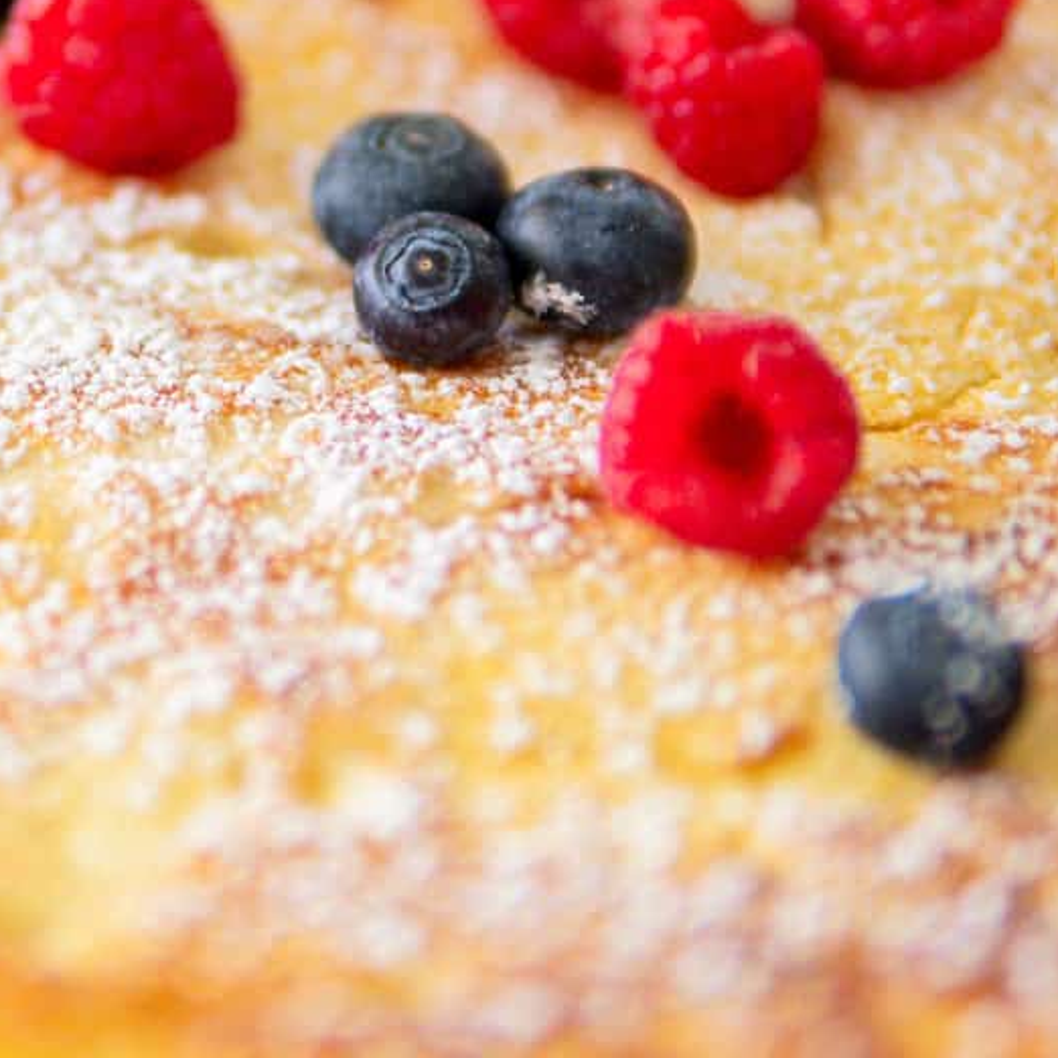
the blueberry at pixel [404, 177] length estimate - 16 millimetres
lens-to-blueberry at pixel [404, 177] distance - 288 millimetres
